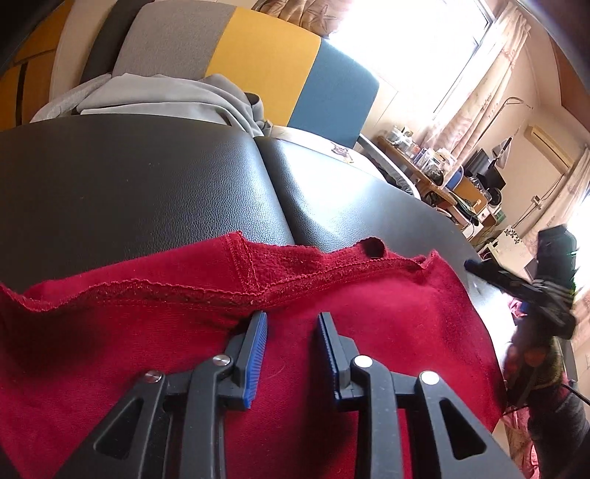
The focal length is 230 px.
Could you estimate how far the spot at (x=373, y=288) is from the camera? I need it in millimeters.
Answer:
164 mm
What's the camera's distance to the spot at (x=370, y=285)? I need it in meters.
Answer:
0.166 m
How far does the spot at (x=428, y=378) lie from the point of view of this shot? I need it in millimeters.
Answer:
65 mm
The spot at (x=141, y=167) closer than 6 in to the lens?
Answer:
No
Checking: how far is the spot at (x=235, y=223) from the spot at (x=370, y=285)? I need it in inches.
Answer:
4.9 in
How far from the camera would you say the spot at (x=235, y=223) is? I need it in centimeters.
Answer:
19.6 cm
